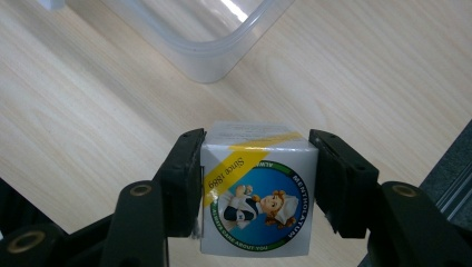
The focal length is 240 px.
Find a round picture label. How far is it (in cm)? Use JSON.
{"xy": [259, 210], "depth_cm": 8.4}
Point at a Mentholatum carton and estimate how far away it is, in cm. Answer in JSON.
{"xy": [259, 158], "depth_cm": 8.2}
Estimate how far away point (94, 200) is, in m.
0.23
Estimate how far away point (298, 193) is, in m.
0.08
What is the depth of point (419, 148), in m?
0.26
